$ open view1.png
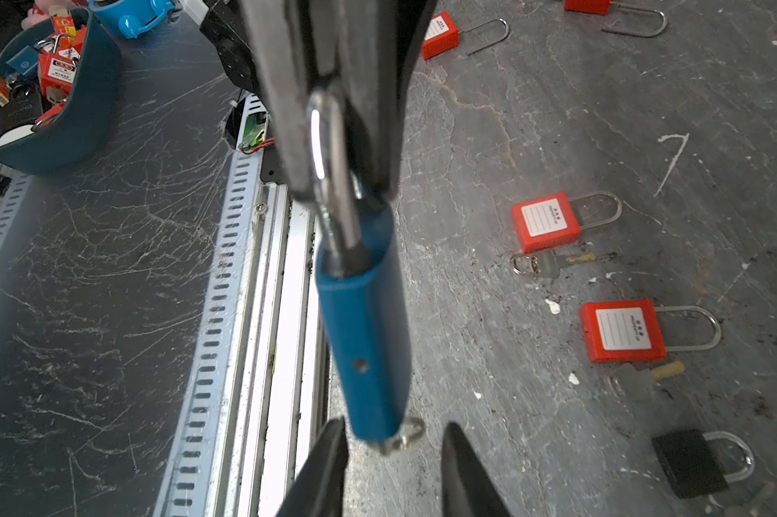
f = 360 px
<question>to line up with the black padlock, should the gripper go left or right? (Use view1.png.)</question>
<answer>right</answer>
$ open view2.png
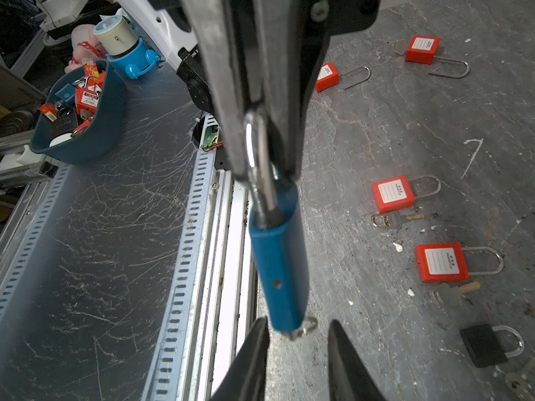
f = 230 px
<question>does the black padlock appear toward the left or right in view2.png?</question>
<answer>right</answer>
